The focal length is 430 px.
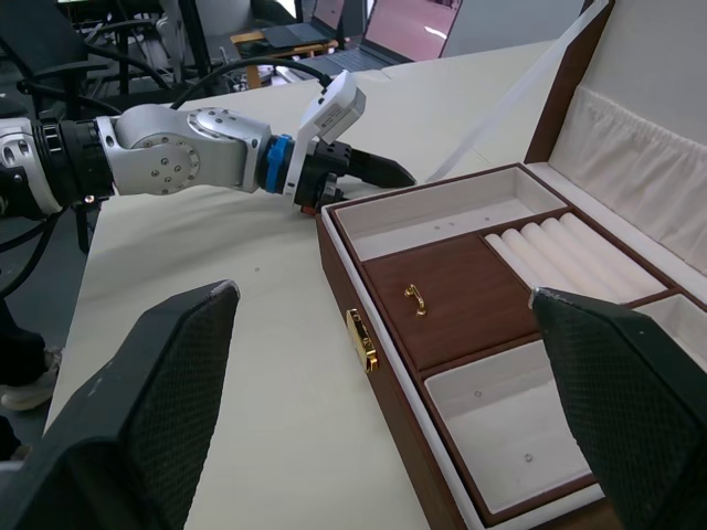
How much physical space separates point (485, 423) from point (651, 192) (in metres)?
0.185

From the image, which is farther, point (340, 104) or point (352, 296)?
point (340, 104)

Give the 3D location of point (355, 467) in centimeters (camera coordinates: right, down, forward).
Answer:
(0.2, 10.2, 21.7)

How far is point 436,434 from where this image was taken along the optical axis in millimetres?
169

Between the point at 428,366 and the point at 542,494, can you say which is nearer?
the point at 542,494

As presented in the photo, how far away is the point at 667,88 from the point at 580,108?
5.9 cm

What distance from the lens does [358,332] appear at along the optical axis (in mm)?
228

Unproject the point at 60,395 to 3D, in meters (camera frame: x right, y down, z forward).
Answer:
(-0.175, 0.078, 0.258)

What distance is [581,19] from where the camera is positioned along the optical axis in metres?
0.274

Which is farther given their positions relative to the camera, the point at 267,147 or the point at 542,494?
the point at 267,147

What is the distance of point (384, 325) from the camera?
8.40 inches

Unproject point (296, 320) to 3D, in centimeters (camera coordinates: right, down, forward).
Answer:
(-3.7, 3.7, 29.4)

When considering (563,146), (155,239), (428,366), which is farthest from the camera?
(155,239)

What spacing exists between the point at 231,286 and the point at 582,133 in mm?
303

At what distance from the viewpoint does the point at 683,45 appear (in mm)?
242

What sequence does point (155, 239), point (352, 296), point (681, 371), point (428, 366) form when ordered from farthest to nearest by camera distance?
point (155, 239), point (352, 296), point (428, 366), point (681, 371)

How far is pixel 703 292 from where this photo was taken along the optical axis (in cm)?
23.1

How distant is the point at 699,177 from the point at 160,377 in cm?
29.7

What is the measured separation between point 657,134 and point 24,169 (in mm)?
403

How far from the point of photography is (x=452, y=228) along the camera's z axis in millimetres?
317

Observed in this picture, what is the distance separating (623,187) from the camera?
284mm

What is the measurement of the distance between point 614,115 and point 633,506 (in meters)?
0.286

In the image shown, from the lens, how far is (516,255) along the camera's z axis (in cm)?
25.4
